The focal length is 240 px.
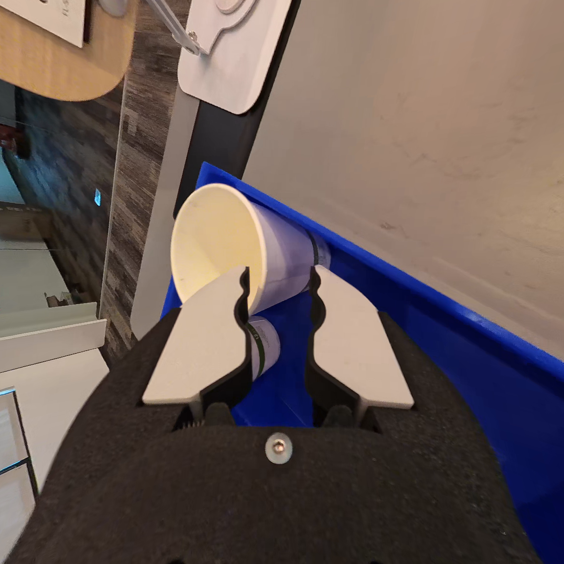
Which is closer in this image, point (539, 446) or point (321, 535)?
point (321, 535)

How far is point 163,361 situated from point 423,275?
0.588 feet

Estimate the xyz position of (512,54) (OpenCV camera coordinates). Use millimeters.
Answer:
(136, -135, 140)

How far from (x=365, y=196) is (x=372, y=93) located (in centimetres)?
7.8

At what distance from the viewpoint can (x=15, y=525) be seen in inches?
62.59

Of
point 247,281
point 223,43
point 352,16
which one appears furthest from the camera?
point 223,43

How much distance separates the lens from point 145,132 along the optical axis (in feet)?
5.954

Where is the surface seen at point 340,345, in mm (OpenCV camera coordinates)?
(20, 21, 79)

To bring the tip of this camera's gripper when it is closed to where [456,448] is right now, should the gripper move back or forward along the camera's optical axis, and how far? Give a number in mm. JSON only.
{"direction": "back", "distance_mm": 91}

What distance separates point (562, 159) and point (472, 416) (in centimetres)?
16.6

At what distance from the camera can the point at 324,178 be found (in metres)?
0.217

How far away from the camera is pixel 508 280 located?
5.89 inches

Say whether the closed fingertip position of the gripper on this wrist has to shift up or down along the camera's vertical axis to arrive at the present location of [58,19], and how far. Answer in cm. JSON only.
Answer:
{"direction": "up", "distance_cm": 14.4}

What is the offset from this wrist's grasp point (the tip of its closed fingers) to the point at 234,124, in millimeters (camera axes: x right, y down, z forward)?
(-54, -176, 131)

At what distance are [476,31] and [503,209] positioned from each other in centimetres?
11.3

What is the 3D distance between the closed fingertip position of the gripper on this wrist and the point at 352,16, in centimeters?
21.8

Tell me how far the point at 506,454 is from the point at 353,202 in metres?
0.208

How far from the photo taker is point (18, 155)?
4.551 m

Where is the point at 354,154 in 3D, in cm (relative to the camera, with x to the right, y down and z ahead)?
(6.1, -10.7, 19.9)

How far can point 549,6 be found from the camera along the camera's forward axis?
0.427 feet

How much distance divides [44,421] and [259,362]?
9.818ft

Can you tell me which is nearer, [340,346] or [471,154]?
[340,346]

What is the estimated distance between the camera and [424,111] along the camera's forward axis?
0.550ft

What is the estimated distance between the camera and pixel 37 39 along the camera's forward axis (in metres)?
0.140

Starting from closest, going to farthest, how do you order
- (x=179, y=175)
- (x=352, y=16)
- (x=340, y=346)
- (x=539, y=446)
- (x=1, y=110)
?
(x=340, y=346) < (x=539, y=446) < (x=352, y=16) < (x=179, y=175) < (x=1, y=110)

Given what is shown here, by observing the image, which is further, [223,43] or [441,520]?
[223,43]

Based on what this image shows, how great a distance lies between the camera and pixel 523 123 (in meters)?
0.140
